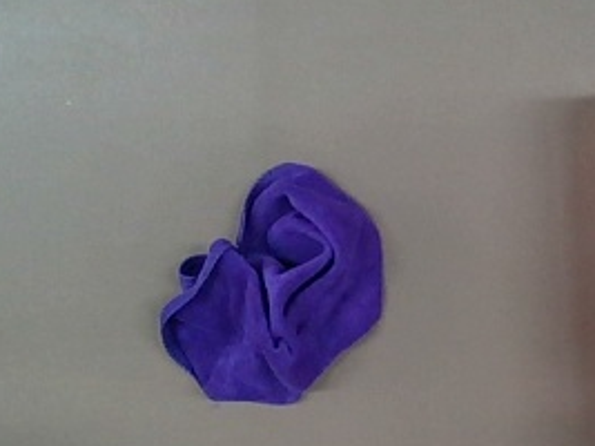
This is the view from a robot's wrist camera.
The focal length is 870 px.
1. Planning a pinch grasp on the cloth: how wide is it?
about 107 millimeters
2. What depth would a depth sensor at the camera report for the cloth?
about 551 millimeters
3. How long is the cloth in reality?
about 160 millimeters
